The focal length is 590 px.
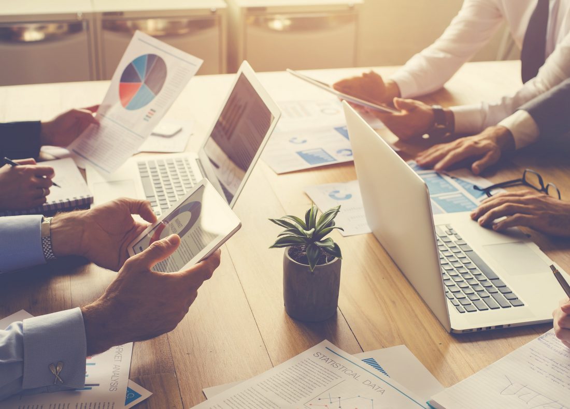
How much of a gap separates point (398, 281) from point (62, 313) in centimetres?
56

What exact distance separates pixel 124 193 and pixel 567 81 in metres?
1.15

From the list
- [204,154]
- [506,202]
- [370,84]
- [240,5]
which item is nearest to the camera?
[506,202]

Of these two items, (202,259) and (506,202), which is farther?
(506,202)

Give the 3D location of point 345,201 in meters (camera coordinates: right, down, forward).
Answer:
(0.13, -0.01, 1.30)

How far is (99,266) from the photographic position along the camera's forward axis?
107 cm

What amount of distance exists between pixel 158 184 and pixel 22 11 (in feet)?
5.85

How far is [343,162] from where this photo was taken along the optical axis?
1.48 m

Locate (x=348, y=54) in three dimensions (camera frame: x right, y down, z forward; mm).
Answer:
(365, -860, 3363)

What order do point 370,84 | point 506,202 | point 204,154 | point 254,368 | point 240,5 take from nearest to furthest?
point 254,368 < point 506,202 < point 204,154 < point 370,84 < point 240,5

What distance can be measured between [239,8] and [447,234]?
221 cm

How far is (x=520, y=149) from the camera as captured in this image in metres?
1.56

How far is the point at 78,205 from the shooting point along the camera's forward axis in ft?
4.09

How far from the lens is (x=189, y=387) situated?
2.67ft

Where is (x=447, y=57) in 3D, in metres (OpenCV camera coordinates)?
(0.54, -0.48, 1.94)

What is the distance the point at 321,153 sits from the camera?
152cm

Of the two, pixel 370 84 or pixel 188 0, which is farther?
pixel 188 0

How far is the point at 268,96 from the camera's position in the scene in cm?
117

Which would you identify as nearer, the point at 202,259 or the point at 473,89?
the point at 202,259

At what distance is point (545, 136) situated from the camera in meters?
1.54

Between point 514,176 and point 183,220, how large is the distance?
0.87 m

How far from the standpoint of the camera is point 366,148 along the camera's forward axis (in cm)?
107

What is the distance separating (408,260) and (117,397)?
1.69 feet
